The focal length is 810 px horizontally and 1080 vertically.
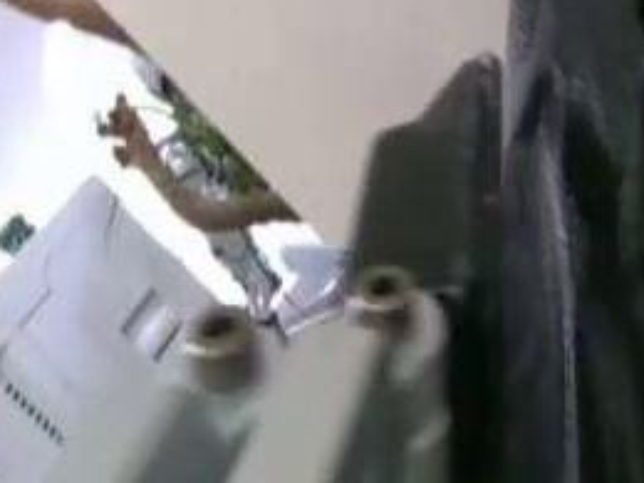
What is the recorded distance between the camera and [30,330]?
4.449 feet

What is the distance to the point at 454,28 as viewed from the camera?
2.017 feet

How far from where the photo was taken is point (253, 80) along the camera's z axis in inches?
31.98

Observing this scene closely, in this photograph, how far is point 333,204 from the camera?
2.787ft

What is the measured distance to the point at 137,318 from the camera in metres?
1.446

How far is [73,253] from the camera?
140.8 cm

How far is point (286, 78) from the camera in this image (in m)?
0.779

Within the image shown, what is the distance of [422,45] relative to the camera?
646mm

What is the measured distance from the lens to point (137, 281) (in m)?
1.458
